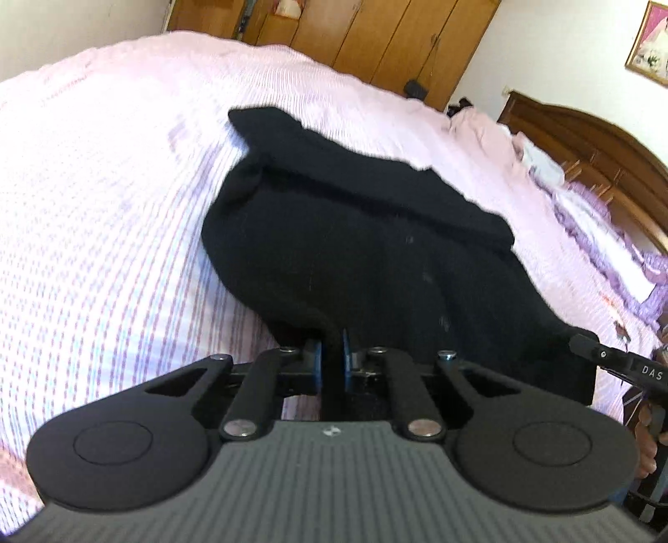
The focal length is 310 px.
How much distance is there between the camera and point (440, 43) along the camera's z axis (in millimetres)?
2196

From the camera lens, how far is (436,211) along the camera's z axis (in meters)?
0.397

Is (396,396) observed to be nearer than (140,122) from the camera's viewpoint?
Yes

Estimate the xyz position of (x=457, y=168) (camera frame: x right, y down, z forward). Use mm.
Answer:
(292, -231, 694)

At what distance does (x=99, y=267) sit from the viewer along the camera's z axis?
0.146 m

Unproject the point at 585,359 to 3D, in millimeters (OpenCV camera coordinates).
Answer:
(233, 91, 212)

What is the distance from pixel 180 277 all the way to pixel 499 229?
450 millimetres

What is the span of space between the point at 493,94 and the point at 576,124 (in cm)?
95.1

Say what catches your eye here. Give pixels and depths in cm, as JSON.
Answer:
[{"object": "pink striped bedspread", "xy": [104, 201], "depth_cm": 18.4}, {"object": "black garment", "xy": [355, 234], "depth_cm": 28.7}]

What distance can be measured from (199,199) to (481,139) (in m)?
1.366

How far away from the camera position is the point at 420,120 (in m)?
1.061

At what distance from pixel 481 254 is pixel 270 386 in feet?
1.201

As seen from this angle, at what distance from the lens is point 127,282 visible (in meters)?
0.150

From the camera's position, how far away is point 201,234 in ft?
0.656

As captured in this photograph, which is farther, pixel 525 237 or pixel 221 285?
pixel 525 237

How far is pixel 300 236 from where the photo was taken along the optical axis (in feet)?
0.819

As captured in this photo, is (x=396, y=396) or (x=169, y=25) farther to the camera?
(x=169, y=25)

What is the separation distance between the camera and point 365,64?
2.310 metres
